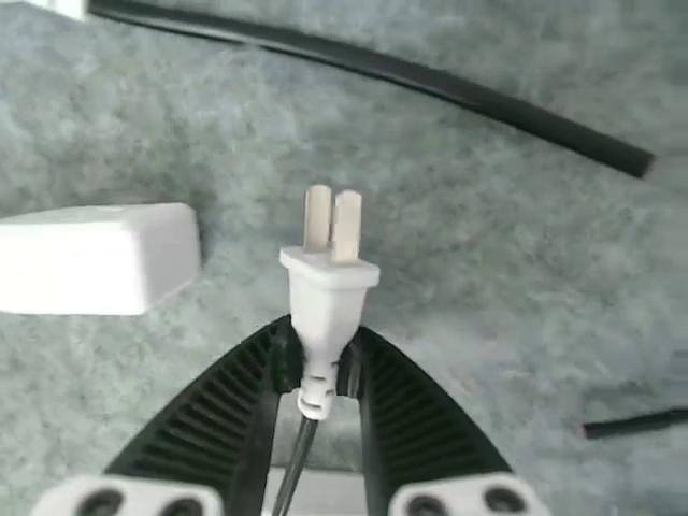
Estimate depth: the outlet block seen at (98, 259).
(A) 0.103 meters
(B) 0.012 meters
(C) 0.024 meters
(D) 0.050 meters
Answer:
(A)
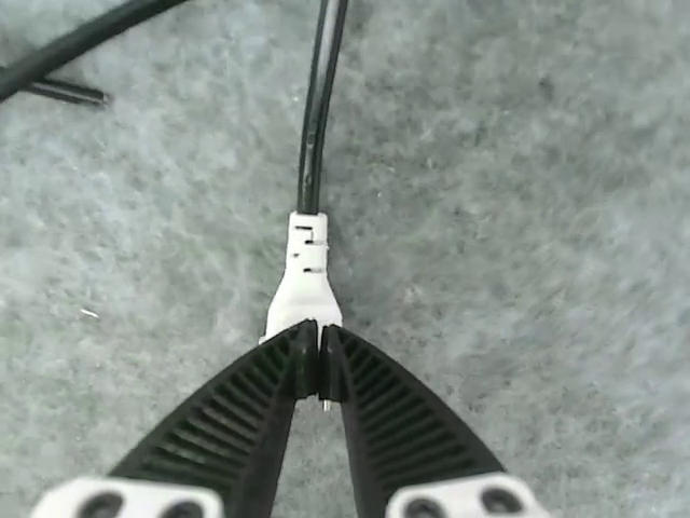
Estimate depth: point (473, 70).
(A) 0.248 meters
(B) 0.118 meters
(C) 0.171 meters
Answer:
(B)
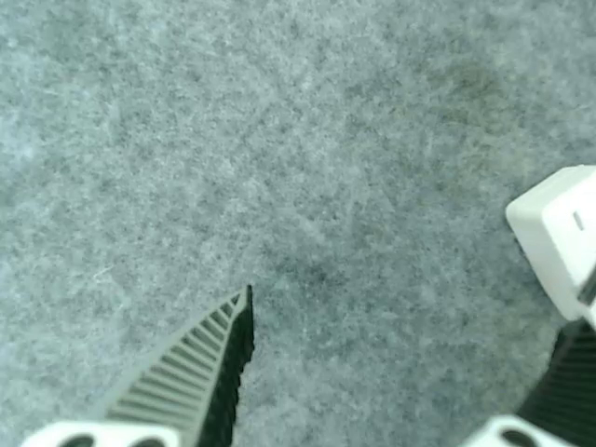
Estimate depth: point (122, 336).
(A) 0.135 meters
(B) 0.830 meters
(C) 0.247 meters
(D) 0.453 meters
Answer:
(A)
